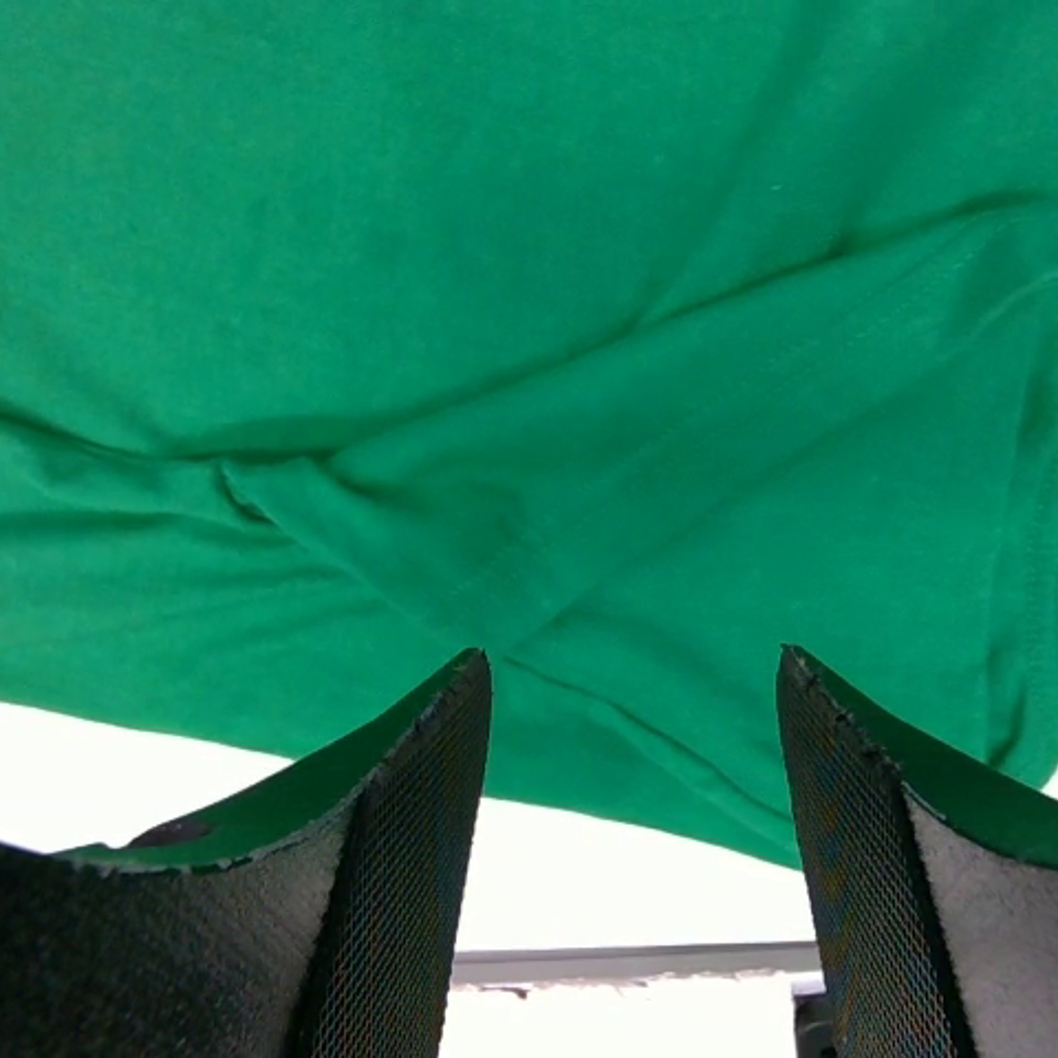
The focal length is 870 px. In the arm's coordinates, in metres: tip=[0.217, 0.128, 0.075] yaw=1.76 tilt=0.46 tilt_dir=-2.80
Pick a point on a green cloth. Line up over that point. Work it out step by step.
Green cloth: pixel (629, 347)
Spot straight below the gripper: (658, 508)
Offset right in the picture ~ -0.007 m
Offset up in the picture ~ 0.038 m
Picture right, in the arm's axes = (cos(yaw), sin(yaw)) = (cos(1.76), sin(1.76)) = (-0.188, 0.982)
Picture up, in the arm's axes = (-sin(yaw), cos(yaw)) = (-0.982, -0.188)
Move = offset right * picture right + offset up * picture up = -0.007 * (-0.188, 0.982) + 0.038 * (-0.982, -0.188) = (-0.036, -0.014) m
Target = tip + move = (0.217, 0.128) + (-0.036, -0.014) = (0.181, 0.114) m
Length of the move = sqrt((-0.036)**2 + (-0.014)**2) = 0.039 m
Lined up before moving (within 0.02 m)? 0.039 >= 0.02, so no
